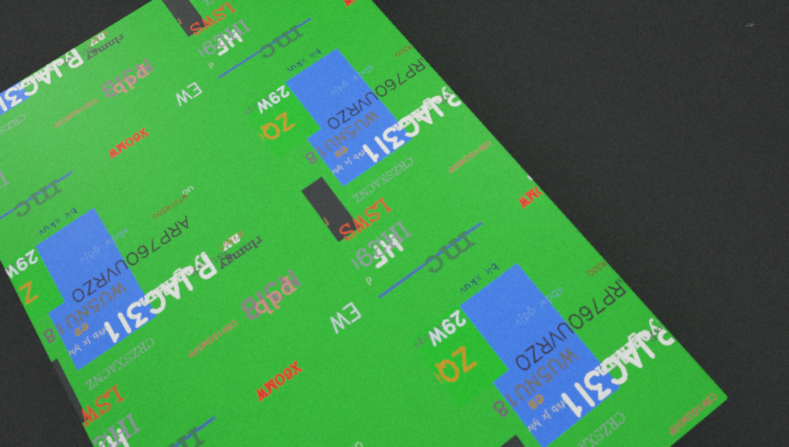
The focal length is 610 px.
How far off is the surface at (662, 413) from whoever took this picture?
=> 16.9 cm
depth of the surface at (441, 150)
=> 20.0 cm
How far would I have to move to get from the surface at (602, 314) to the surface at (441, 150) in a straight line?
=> 7.2 cm
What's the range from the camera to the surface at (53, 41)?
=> 26.3 cm
